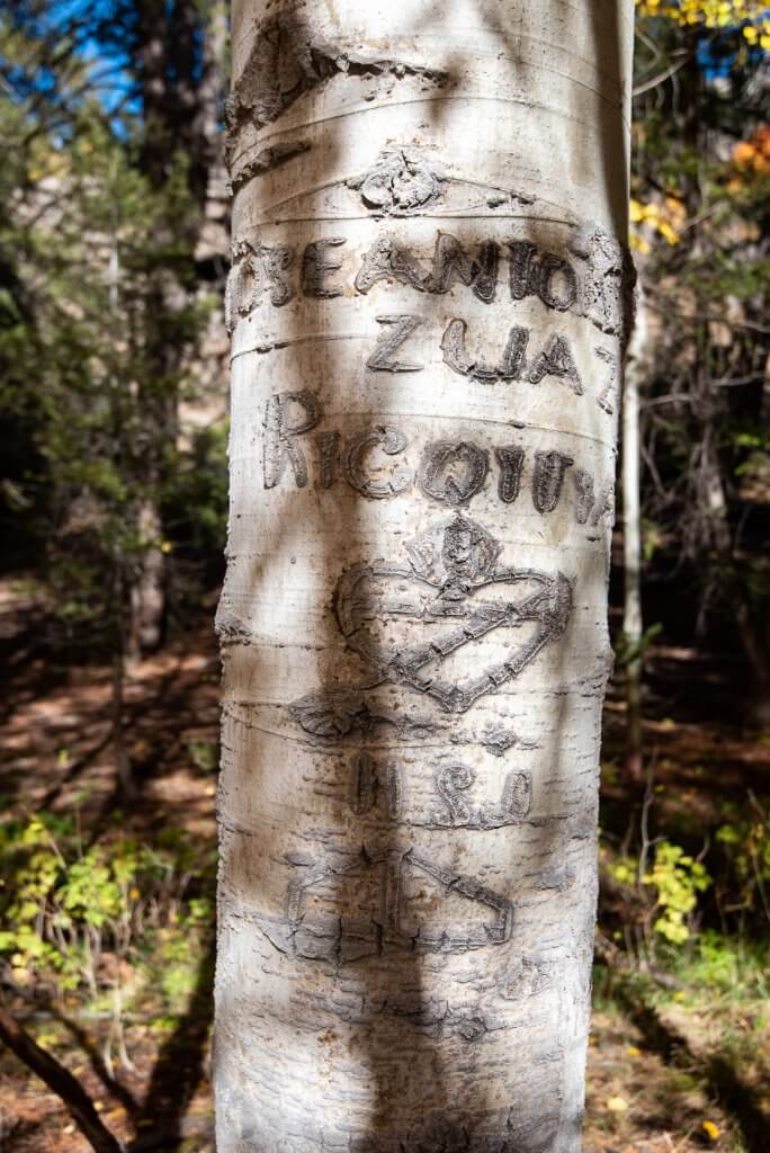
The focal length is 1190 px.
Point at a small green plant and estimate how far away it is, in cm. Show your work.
Position in the image: (659, 896)
Edge pixels: (642, 956), (672, 845)
Apparent span = √((672 - 642)² + (956 - 845)²) = 115 px
Physical span ≈ 38.0 cm
Depth = focal length × physical span / apparent span = 1190 × 38.0 / 115 = 393.2 cm
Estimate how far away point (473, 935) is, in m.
1.54
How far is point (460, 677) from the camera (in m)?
1.52
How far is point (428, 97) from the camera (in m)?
1.51
